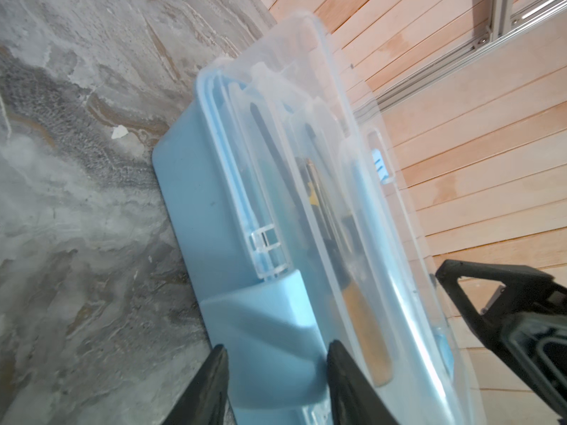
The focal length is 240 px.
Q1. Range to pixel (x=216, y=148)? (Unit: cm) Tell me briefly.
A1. Depth: 11.8 cm.

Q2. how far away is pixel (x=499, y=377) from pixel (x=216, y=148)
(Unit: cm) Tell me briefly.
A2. Estimated: 74.9 cm.

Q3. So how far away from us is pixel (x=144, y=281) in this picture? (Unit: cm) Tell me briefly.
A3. 13.7 cm.

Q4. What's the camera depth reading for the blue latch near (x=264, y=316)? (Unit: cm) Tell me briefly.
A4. Somewhere near 10.7 cm.

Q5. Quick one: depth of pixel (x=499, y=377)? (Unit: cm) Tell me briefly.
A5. Somewhere near 52.7 cm.

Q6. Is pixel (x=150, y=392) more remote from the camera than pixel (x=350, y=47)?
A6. No

